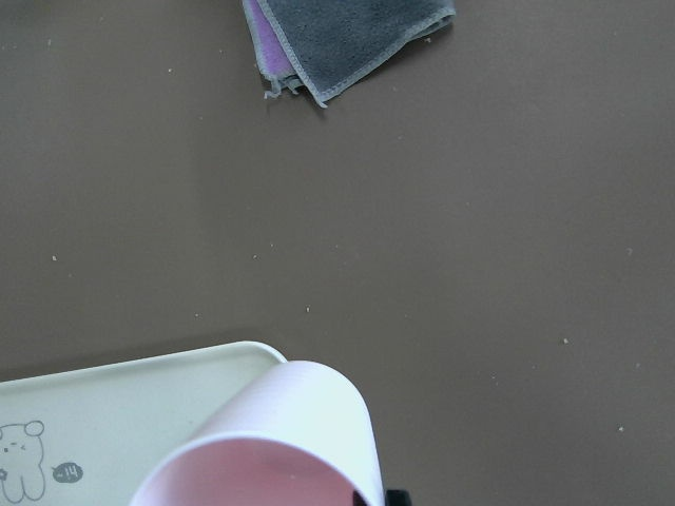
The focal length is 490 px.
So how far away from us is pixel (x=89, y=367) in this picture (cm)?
roughly 37.6 centimeters

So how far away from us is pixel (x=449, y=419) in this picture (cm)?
roughly 31.6 centimeters

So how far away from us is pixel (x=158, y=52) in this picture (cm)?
roughly 36.2 centimeters

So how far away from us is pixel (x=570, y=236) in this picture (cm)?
roughly 29.9 centimeters

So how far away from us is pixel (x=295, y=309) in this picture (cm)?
roughly 33.9 centimeters

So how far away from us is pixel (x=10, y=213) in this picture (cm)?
roughly 39.3 centimeters

